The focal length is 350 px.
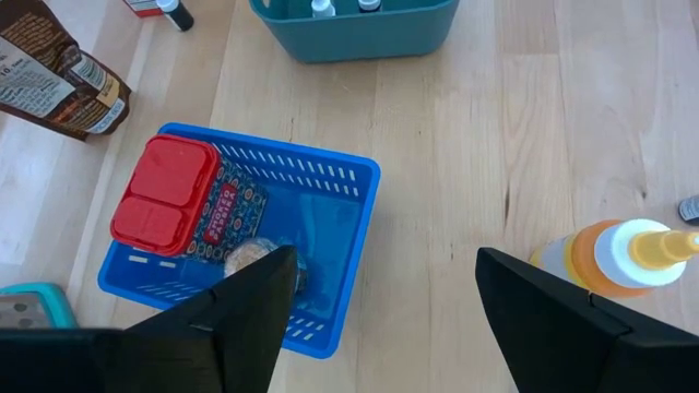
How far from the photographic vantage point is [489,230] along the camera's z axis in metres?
0.243

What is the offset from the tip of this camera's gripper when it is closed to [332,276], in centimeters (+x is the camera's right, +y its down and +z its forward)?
(-2.4, 3.5, 13.9)

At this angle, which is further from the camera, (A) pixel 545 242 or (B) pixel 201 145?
(A) pixel 545 242

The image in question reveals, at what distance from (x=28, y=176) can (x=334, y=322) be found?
0.318 metres

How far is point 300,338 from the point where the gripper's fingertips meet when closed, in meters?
0.108

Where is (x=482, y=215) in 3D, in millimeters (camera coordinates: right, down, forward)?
(90, 11, 247)

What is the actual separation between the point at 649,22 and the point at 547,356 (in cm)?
31.9

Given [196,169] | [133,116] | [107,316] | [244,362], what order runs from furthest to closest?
[133,116]
[107,316]
[196,169]
[244,362]

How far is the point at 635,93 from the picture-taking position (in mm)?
255

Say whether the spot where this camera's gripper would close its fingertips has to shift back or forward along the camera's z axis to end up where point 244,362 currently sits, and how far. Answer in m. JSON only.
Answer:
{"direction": "back", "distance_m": 0.040}

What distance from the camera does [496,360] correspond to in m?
0.221

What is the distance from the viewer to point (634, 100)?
0.253 m

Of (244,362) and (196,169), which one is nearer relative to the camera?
(244,362)

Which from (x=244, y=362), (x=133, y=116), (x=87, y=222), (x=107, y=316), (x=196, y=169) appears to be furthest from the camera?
(x=133, y=116)

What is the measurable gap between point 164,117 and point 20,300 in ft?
0.571

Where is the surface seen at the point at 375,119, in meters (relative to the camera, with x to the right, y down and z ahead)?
(0.018, -0.063, 0.279)

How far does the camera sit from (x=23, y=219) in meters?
0.301

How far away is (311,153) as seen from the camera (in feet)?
0.702

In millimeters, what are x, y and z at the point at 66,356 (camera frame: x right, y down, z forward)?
(-29, 16, 35)

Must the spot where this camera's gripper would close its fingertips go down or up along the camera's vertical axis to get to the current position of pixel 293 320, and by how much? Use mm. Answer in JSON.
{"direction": "down", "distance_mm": 58}

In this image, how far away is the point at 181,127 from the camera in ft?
0.761

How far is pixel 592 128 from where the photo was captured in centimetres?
25.2

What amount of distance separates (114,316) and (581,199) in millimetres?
350

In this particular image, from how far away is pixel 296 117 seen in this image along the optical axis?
0.290 metres

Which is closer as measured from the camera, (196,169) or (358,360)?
(196,169)

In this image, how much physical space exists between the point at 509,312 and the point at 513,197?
0.589ft

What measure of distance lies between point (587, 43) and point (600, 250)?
7.93 inches
